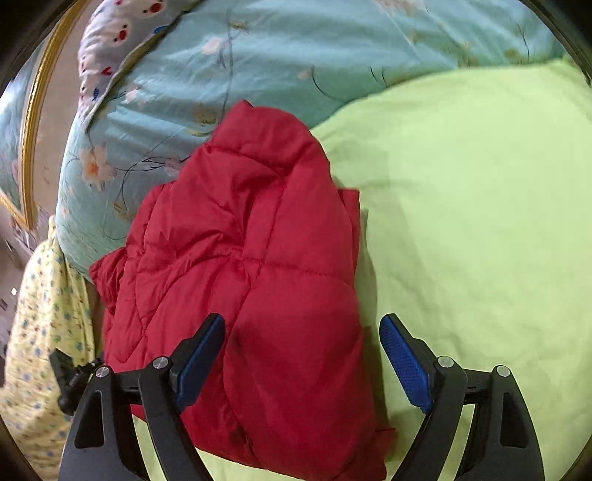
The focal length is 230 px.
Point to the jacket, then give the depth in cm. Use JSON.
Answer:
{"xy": [259, 281], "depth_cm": 13.3}

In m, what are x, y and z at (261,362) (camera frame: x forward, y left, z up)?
(0.108, 0.020, -0.056)

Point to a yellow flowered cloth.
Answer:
(40, 332)

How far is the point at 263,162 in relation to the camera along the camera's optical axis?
16.5cm

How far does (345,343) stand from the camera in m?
0.108

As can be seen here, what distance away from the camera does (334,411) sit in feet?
0.292

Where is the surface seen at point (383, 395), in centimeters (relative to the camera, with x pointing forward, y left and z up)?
(11.0, -5.0, -8.5)

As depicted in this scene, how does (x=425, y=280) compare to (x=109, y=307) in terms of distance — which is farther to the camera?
(x=109, y=307)

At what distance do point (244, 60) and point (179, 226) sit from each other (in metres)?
0.222

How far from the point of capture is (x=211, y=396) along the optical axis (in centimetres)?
10.7

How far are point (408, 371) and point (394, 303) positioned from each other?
0.063 m

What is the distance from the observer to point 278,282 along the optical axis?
0.127 metres

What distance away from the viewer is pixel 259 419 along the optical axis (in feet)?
0.309

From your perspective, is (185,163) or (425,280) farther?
(185,163)

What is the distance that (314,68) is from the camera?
207 mm

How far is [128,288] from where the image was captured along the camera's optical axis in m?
0.193

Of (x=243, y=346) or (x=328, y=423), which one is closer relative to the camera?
(x=328, y=423)

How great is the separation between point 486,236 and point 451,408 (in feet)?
0.373

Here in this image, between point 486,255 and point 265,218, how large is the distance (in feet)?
0.485
